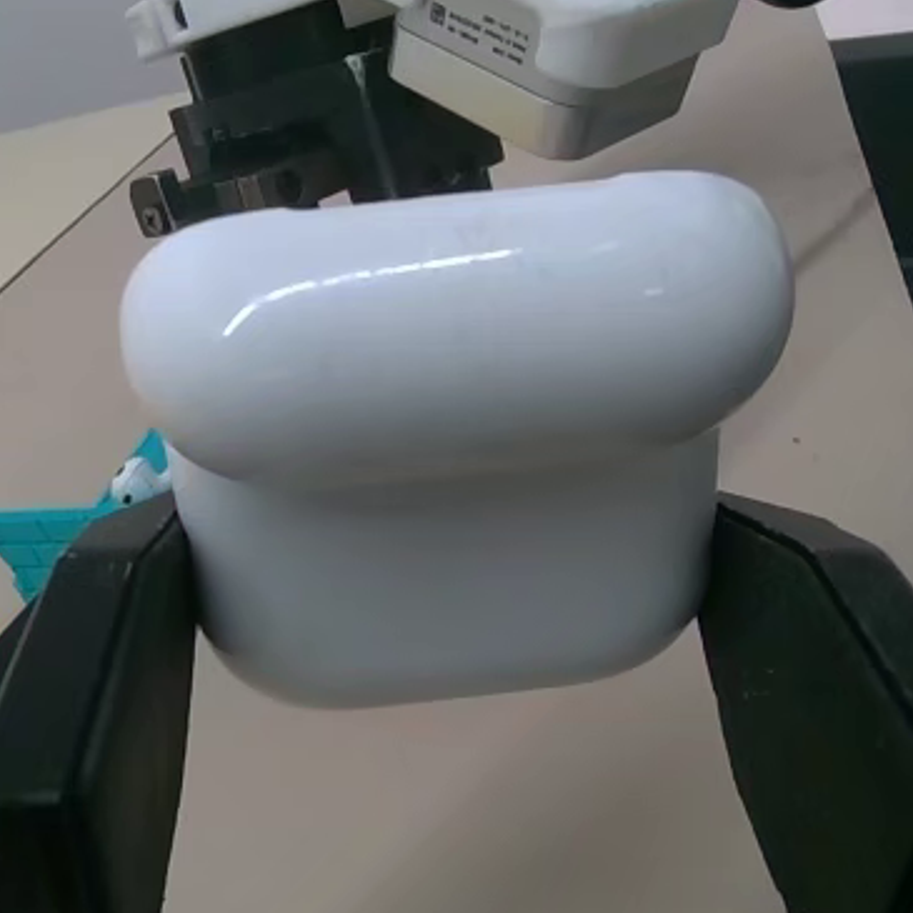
Find the true width of the white case.
=> About 45 millimetres.
From where this photo was taken, how far away is the white case?
=> About 72 millimetres.
